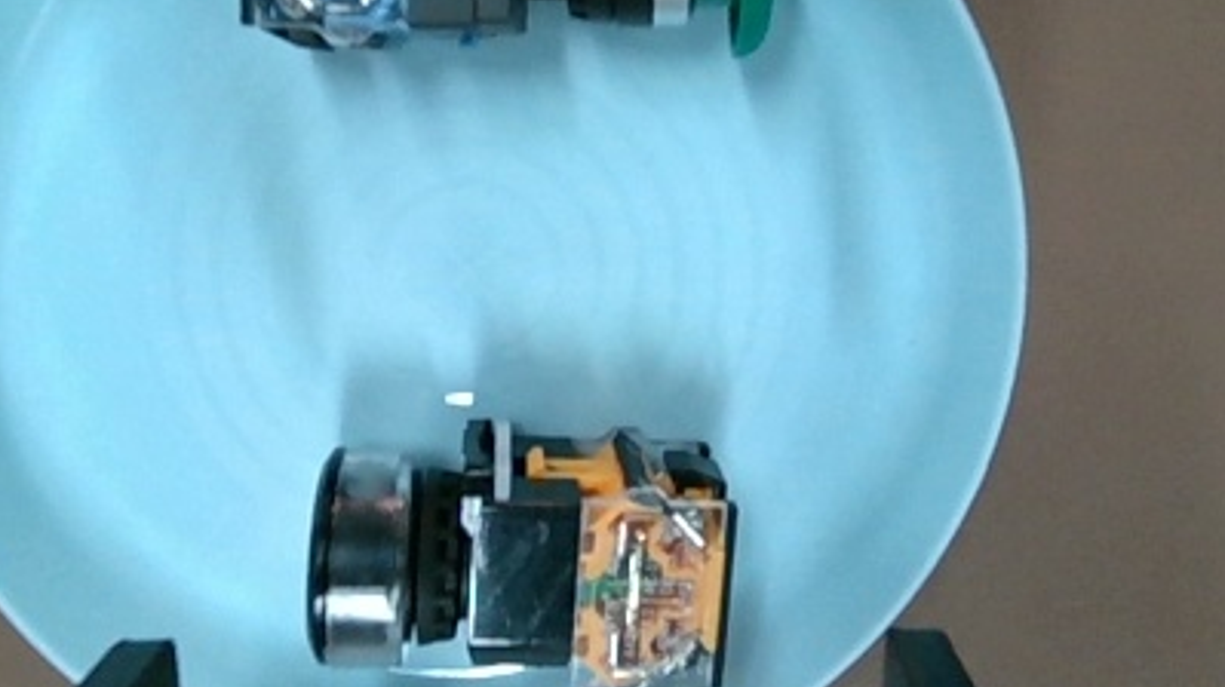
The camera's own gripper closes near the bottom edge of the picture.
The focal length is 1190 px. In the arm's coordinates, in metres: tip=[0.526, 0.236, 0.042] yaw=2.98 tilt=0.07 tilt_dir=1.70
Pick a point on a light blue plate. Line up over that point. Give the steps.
Light blue plate: at (185, 256)
Spot straight below the gripper: (546, 582)
Error right in the image ≈ -0.062 m
Error up in the image ≈ 0.049 m
Image right, in the arm's axes = (cos(yaw), sin(yaw)) = (cos(2.98), sin(2.98)) = (-0.987, 0.161)
Image up, in the arm's axes = (-sin(yaw), cos(yaw)) = (-0.161, -0.987)
Move = error right · image right + error up · image up = -0.062 · (-0.987, 0.161) + 0.049 · (-0.161, -0.987) = (0.053, -0.058) m
Target = tip + move = (0.526, 0.236) + (0.053, -0.058) = (0.579, 0.178) m
Length of the move = √(0.053² + (-0.058)²) = 0.079 m
Already lined up (within 0.02 m)? 0.079 ≥ 0.02, so no
